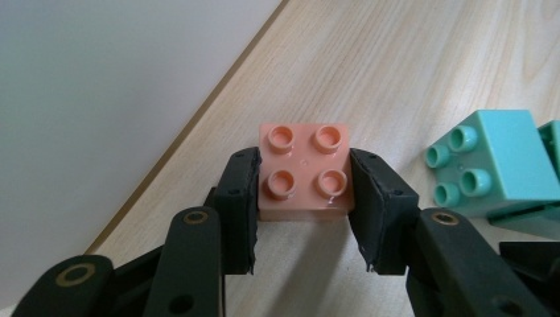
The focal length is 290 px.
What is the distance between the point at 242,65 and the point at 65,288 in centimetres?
11.2

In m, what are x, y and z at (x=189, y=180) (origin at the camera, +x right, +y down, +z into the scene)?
(-0.036, 0.009, 0.115)

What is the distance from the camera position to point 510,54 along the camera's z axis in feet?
0.49

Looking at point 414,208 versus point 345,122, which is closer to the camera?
point 414,208

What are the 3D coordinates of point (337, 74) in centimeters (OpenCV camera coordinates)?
(2.8, -4.0, 13.8)

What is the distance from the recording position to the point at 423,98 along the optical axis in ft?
0.44

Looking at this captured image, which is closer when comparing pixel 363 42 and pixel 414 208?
pixel 414 208

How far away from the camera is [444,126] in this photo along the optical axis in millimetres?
130

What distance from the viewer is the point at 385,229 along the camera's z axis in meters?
0.07

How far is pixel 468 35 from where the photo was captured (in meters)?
0.15

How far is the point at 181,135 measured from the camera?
0.12m

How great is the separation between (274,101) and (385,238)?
0.266 feet

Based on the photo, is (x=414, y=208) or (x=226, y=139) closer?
(x=414, y=208)

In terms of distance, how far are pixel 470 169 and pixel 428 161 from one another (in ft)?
0.08

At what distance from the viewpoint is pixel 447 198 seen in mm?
106

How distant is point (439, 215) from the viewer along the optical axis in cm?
6.8

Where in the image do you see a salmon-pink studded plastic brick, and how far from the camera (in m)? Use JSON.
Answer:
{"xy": [304, 173], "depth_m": 0.085}
